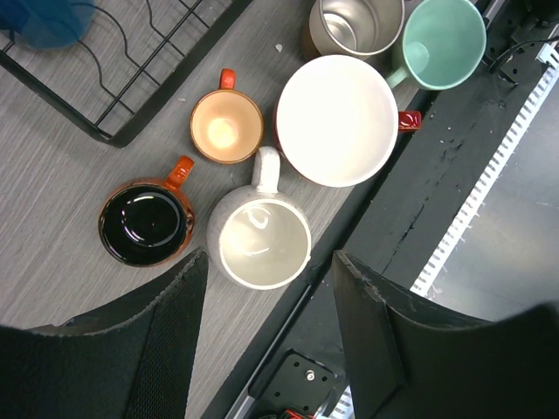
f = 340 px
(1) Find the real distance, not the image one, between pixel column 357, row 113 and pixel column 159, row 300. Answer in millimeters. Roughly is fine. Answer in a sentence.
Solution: In the real scene, pixel column 357, row 113 and pixel column 159, row 300 are separated by 267 mm, point to point.
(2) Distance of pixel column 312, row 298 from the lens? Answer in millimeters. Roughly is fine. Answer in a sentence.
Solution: The distance between the lens and pixel column 312, row 298 is 391 mm.
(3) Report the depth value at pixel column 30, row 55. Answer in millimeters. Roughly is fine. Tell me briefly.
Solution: The camera depth at pixel column 30, row 55 is 308 mm.
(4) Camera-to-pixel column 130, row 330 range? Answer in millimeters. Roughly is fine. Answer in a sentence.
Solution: Measured from the camera, pixel column 130, row 330 is 66 mm away.
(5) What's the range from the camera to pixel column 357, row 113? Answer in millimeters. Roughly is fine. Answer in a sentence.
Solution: Relative to the camera, pixel column 357, row 113 sits at a depth of 308 mm.
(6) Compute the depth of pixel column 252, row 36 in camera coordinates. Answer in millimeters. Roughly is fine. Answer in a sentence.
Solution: The estimated depth of pixel column 252, row 36 from the camera is 347 mm.
